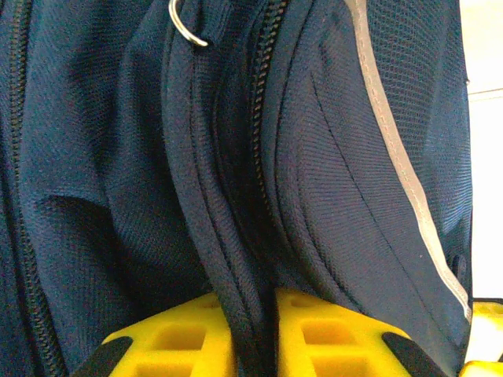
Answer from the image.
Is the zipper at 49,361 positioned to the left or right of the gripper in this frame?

From what I can see, left.

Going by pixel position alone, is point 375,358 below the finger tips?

Yes.

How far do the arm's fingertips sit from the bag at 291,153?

About 4.8cm.

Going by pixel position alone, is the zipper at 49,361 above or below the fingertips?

In the photo, the zipper at 49,361 is below the fingertips.

